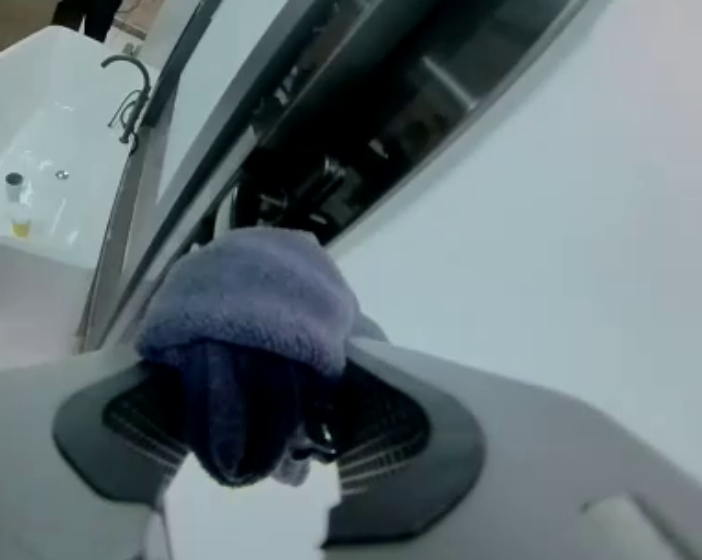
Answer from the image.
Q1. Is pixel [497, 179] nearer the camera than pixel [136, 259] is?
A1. yes

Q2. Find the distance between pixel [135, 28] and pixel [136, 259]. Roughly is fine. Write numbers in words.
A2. three hundred thirty-eight centimetres

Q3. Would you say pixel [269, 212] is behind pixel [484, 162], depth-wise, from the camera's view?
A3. yes

